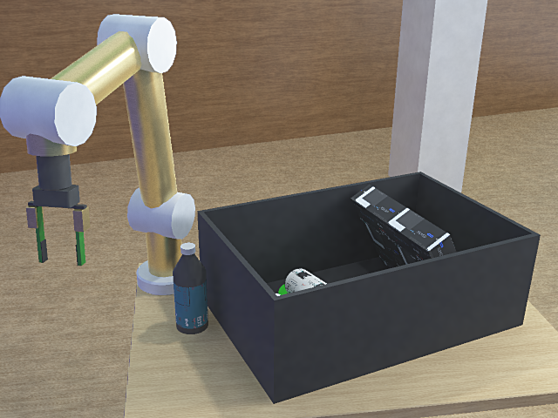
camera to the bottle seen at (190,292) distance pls 130 cm.
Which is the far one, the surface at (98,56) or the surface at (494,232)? The surface at (494,232).
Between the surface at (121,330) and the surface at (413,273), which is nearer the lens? The surface at (413,273).
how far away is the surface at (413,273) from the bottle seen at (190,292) 45 cm.
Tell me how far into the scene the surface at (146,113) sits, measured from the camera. 131 cm.
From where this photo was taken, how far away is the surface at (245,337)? 123 cm.
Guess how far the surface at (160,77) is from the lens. 130 cm.
